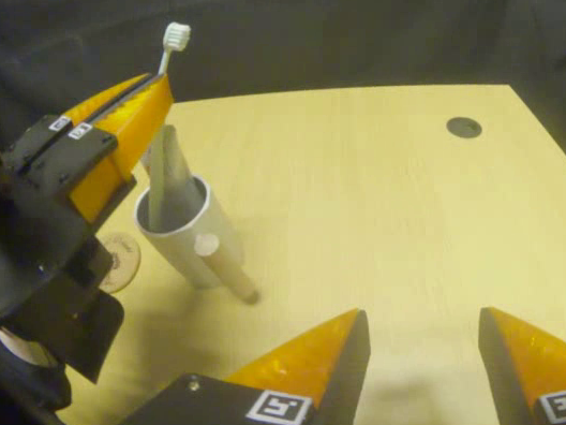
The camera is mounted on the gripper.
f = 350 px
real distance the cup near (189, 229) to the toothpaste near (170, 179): 0.049 m
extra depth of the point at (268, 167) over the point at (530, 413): 0.407 m
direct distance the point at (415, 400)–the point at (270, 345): 0.135 m
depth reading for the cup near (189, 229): 0.294 m
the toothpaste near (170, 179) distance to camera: 0.294 m
